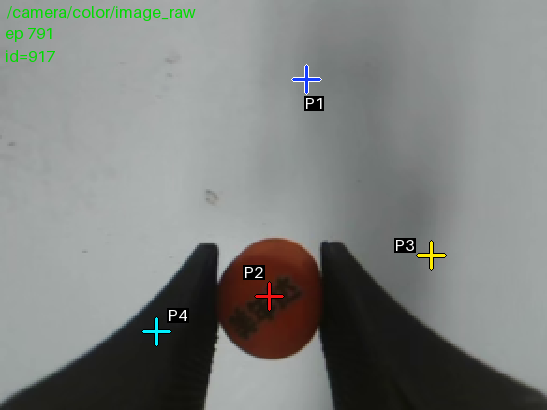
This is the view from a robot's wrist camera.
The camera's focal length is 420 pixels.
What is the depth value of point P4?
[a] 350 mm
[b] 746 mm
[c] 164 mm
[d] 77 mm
d
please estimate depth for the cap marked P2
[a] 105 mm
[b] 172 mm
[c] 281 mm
a
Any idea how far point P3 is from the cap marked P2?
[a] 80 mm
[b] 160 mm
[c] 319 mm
b
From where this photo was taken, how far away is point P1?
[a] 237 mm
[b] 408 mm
a
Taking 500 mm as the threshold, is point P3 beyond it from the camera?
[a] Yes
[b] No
b
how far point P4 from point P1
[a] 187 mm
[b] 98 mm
a
